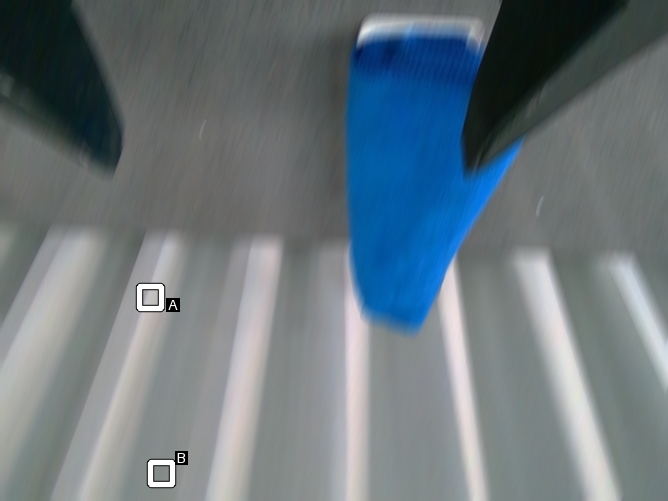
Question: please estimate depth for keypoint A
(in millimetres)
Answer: 619 millimeters

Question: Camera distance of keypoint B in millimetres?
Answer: 516 millimeters

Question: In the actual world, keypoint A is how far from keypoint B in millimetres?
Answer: 238 millimeters

